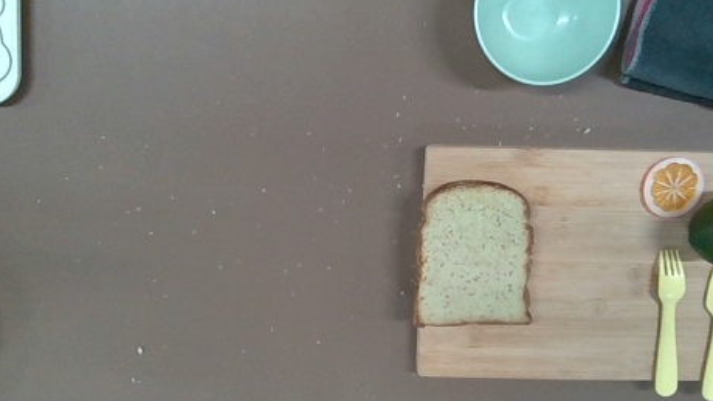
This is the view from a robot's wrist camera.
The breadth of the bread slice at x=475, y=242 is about 105 mm.
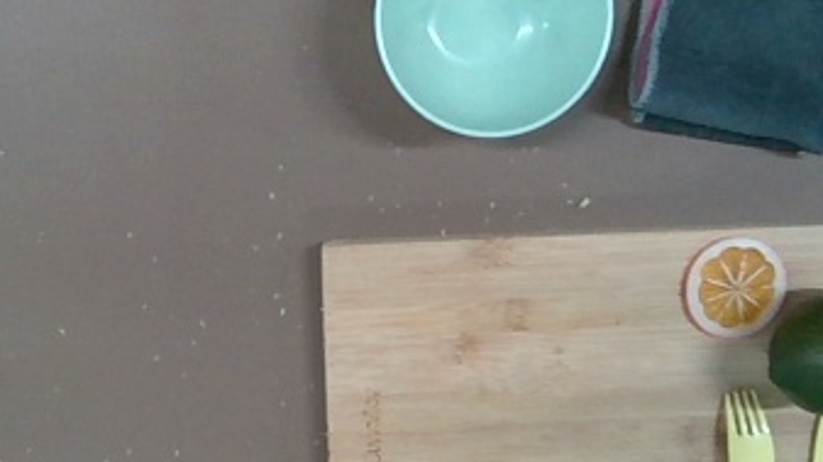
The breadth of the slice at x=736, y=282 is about 56 mm.
